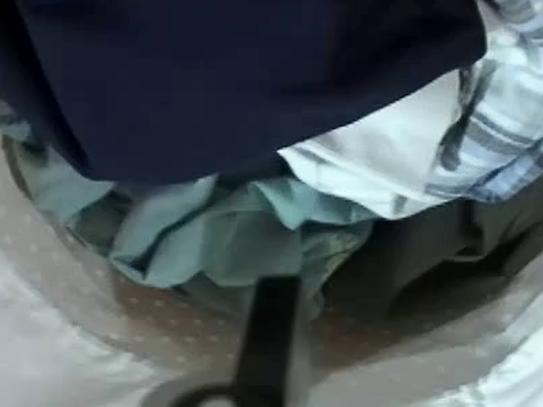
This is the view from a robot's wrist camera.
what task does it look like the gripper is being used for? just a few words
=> handling laundry
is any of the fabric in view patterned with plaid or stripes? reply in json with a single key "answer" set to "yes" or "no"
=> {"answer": "yes"}
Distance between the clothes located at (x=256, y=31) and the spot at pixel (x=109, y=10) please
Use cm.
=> About 4.6 cm.
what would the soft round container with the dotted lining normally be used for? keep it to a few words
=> holding laundry
